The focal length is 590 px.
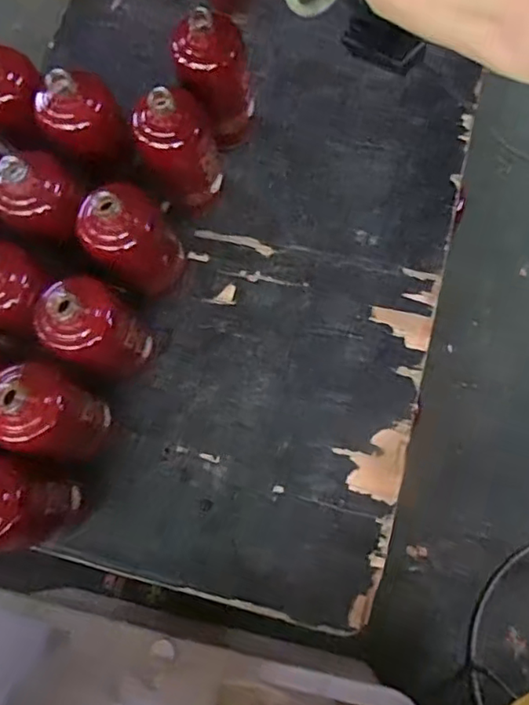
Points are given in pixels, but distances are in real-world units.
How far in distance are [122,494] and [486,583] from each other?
59.1cm

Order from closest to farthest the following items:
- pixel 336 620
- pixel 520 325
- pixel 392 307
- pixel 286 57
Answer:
pixel 336 620, pixel 392 307, pixel 286 57, pixel 520 325

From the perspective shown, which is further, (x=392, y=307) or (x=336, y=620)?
(x=392, y=307)

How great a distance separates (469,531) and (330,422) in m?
0.415

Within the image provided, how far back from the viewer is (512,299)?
3.399ft

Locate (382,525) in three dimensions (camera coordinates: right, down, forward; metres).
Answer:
(0.130, 0.187, 0.647)

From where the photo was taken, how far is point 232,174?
29.51 inches

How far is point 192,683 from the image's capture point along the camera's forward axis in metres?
0.769

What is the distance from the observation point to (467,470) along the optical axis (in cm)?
96.9

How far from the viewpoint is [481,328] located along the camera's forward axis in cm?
102.9

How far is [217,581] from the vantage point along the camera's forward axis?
0.652 metres

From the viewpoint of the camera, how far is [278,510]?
0.665 metres

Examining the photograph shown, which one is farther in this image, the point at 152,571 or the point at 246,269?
the point at 246,269

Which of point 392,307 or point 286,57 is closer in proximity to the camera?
point 392,307

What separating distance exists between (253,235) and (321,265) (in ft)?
0.308

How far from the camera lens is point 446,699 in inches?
33.37

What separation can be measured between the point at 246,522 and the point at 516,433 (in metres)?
0.552

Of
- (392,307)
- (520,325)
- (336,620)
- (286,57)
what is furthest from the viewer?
(520,325)

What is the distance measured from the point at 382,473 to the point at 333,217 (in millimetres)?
316

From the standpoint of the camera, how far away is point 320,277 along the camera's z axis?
2.352 ft

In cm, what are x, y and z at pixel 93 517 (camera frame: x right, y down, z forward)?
(-18.2, 17.5, 66.0)

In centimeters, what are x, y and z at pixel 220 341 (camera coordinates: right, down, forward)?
(-5.2, -1.4, 71.0)

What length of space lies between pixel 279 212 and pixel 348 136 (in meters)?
0.144
